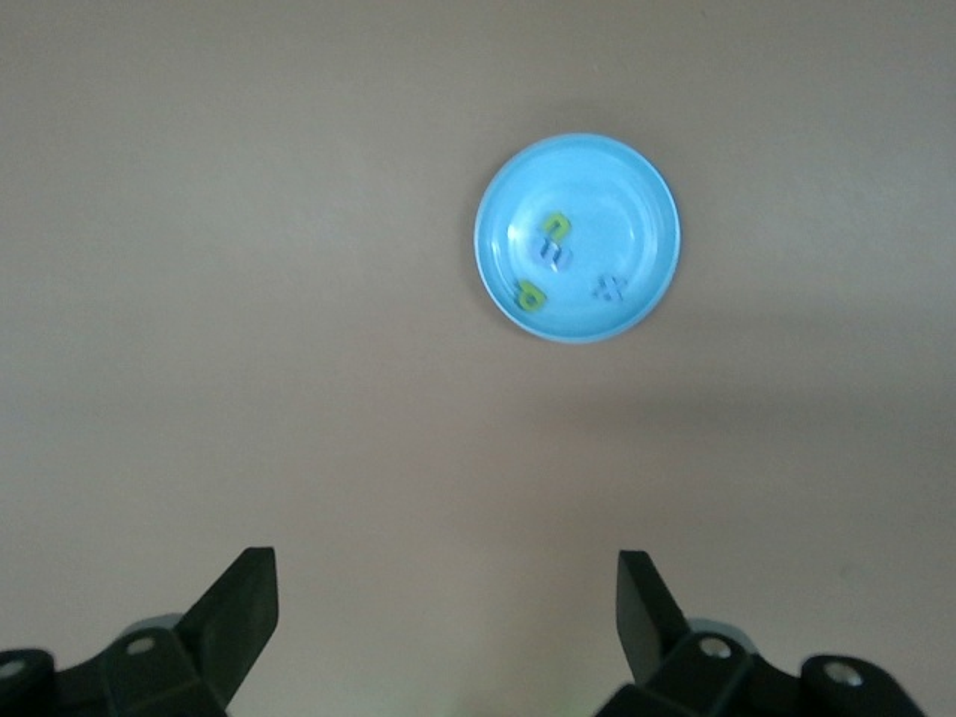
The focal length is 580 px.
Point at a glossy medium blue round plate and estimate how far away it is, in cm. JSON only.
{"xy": [575, 227], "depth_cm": 58.5}
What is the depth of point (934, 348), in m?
0.593
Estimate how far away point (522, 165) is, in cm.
56.3
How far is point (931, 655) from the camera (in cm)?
65.3
